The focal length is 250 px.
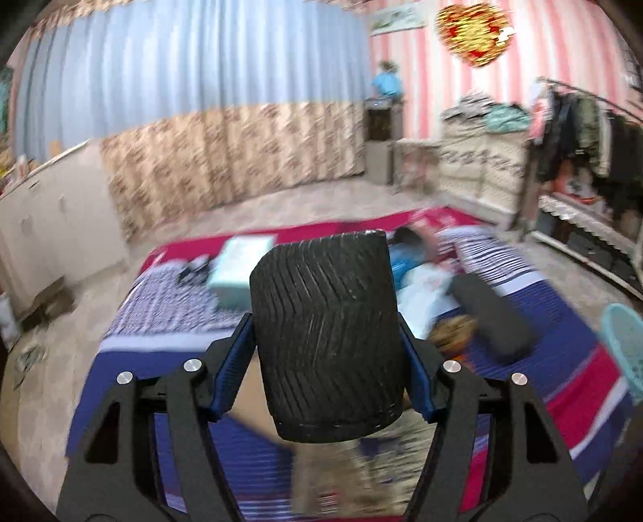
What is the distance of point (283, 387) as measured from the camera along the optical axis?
0.256 ft

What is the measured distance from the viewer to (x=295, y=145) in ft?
7.92

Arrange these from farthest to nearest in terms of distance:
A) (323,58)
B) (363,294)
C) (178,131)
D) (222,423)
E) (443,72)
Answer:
(323,58)
(443,72)
(178,131)
(222,423)
(363,294)

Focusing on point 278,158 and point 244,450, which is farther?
point 278,158

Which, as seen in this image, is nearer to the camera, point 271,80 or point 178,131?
point 178,131

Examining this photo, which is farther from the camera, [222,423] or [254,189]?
[254,189]

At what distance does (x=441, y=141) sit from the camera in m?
1.81

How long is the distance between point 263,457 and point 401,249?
28.0 cm

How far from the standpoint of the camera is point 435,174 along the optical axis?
89.73 inches

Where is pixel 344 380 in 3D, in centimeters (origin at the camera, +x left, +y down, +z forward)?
(-0.7, 4.1, 7.4)

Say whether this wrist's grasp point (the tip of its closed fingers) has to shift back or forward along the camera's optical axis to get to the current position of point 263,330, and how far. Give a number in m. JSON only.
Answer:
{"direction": "back", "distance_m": 0.042}

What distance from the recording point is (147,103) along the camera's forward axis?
53.79 inches

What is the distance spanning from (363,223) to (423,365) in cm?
40.2

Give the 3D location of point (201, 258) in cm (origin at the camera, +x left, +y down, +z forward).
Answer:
(20.7, 0.5, 39.4)

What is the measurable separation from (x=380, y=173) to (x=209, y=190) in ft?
6.03

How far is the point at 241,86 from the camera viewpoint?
5.870 feet

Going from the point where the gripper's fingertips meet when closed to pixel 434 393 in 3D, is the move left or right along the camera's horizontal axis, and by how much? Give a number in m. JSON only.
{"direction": "right", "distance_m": 0.036}

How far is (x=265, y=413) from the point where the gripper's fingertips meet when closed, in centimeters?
13.3

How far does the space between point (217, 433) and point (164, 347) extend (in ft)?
0.42

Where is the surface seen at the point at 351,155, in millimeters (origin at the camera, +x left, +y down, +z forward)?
(-355, -1199, 2808)

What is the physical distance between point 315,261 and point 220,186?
2.33 metres

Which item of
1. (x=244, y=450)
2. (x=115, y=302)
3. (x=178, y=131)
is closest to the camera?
(x=244, y=450)

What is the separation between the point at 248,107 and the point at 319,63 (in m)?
0.96

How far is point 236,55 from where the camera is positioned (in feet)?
5.24

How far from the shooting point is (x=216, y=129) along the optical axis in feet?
6.08

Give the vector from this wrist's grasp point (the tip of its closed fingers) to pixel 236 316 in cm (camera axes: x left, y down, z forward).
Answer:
(10.4, 4.0, 15.7)

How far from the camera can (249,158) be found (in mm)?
2191
